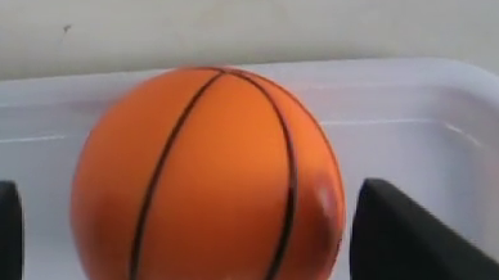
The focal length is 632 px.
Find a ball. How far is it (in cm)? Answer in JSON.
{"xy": [208, 207], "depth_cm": 11.2}
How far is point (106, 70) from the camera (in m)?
0.174
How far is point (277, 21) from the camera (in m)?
0.171
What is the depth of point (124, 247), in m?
0.116
